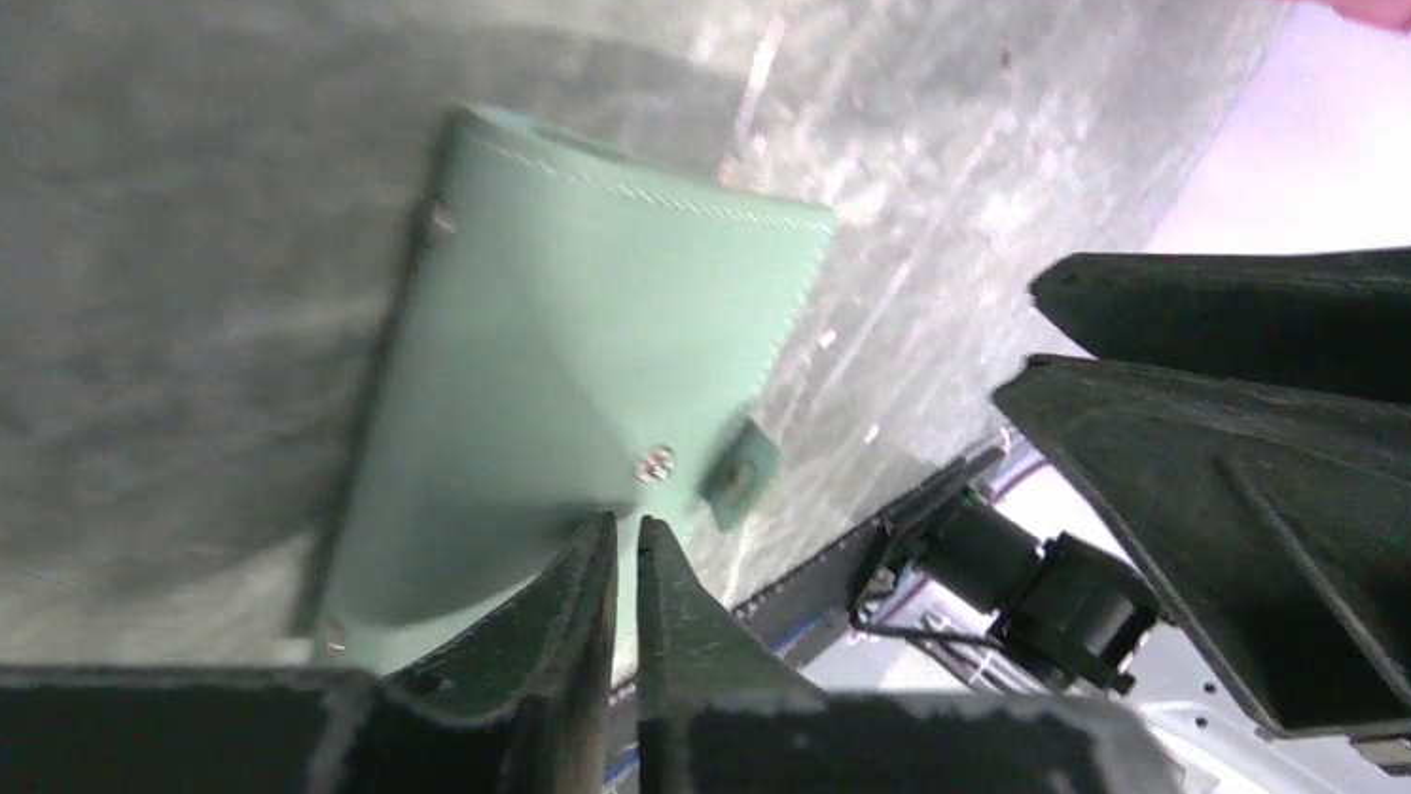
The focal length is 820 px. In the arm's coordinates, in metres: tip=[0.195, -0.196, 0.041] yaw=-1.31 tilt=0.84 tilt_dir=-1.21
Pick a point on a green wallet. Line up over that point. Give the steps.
Green wallet: pixel (610, 283)
Where the gripper would land: (609, 517)
Gap right in the image ≈ 0.006 m
Gap up in the image ≈ 0.048 m
Image right, in the arm's axes = (cos(yaw), sin(yaw)) = (cos(-1.31), sin(-1.31)) = (0.258, -0.966)
Image up, in the arm's axes = (-sin(yaw), cos(yaw)) = (0.966, 0.258)
Move = gap right × image right + gap up × image up = 0.006 × (0.258, -0.966) + 0.048 × (0.966, 0.258) = (0.048, 0.007) m
New position = tip + move = (0.195, -0.196) + (0.048, 0.007) = (0.243, -0.189) m
Length of the move = √(0.048² + 0.007²) = 0.049 m
Already lined up (within 0.02 m)? 0.049 ≥ 0.02, so no
